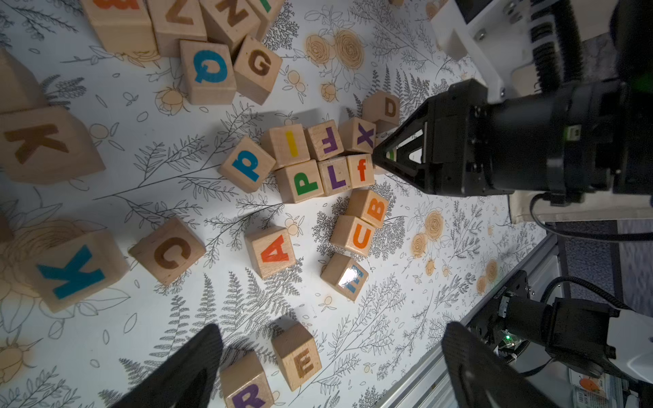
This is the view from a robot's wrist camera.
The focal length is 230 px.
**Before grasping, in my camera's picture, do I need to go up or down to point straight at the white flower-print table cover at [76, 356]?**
down

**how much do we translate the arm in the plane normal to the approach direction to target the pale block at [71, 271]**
left: 13.7 centimetres; up: 0.3 centimetres

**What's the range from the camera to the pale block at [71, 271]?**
12.1 centimetres

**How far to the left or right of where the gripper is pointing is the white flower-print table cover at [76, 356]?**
left: 15.8 centimetres

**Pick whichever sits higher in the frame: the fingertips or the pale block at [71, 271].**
the pale block at [71, 271]

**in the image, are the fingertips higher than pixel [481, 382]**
yes

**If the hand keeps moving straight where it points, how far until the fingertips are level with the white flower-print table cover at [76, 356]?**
2.5 centimetres

